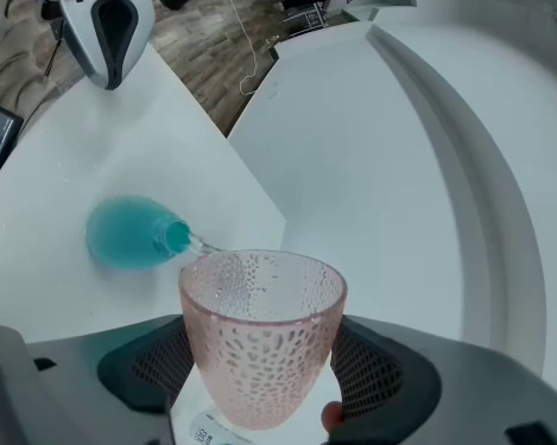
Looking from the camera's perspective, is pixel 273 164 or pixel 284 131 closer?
pixel 273 164

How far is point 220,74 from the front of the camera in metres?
1.323

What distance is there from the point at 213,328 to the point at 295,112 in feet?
4.495

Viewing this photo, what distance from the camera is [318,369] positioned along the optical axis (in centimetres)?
7.2

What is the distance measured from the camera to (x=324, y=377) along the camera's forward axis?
0.386 m

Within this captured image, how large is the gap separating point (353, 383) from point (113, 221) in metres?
0.216

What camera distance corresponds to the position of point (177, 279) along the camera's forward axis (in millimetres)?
255

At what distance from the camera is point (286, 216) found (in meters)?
0.720

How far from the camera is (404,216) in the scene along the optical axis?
0.540 m

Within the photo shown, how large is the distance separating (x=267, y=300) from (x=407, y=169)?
2.532ft

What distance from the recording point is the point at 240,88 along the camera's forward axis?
1.582 m

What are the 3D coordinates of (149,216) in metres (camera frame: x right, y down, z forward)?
(-0.102, -0.005, 0.122)

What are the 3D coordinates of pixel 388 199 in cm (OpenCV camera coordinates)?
(39.3, -8.2, 59.1)

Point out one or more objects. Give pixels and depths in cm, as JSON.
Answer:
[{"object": "cup", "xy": [264, 331], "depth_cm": 5.2}, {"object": "thin stream", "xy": [198, 245], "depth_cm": 29.8}, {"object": "bottle", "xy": [130, 233], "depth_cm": 12.2}]

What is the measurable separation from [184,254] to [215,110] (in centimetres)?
146.7

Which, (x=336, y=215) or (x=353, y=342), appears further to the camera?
(x=336, y=215)

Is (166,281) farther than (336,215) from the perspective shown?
No

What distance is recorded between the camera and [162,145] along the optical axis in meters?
0.232
